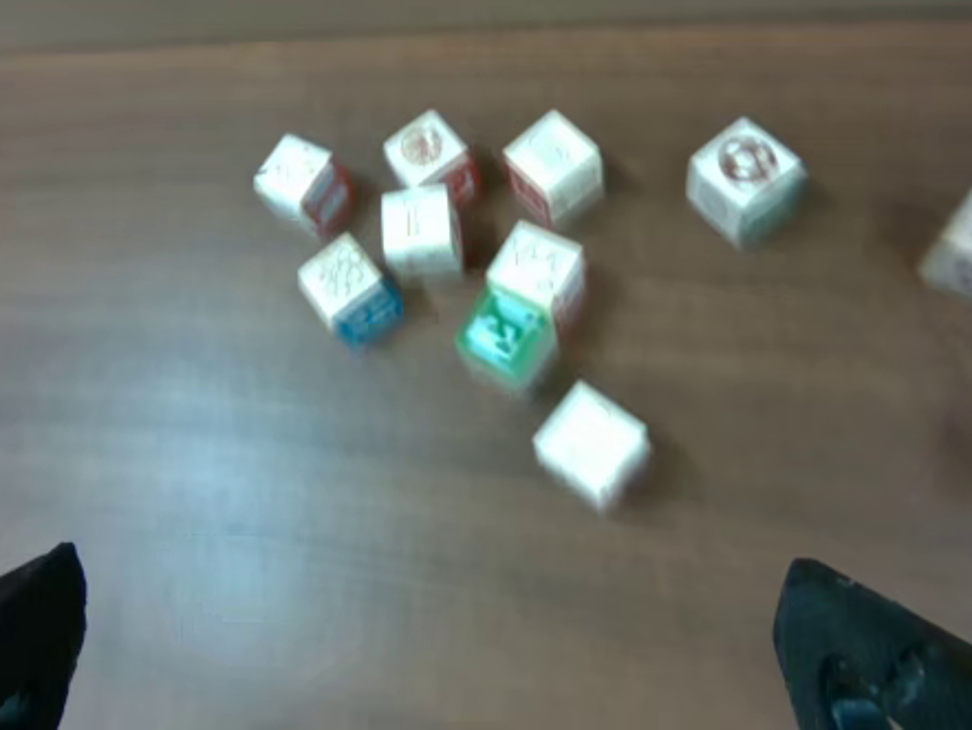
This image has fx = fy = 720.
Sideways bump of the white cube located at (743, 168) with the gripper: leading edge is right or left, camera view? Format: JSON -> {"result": "right"}
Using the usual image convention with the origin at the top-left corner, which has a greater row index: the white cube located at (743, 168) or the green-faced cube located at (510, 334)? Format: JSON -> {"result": "the green-faced cube"}
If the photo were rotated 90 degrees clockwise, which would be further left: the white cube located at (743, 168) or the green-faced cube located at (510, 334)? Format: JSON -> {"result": "the green-faced cube"}
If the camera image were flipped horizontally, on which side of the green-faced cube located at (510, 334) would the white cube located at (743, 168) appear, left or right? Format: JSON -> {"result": "left"}
